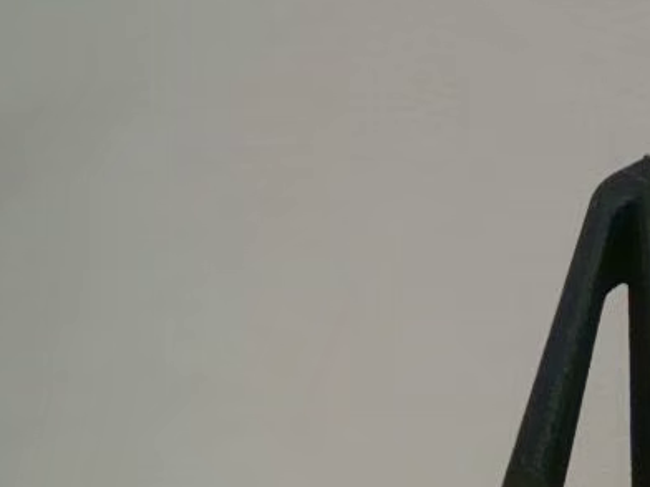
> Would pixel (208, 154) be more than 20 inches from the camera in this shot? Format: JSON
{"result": false}
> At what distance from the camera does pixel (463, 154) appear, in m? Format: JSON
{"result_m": 0.275}
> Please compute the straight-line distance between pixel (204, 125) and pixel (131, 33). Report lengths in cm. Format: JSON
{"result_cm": 2.7}
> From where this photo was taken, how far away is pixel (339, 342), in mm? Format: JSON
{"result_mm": 316}
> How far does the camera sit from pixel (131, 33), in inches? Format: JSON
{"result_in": 10.7}
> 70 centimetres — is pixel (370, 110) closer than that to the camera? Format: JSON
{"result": true}
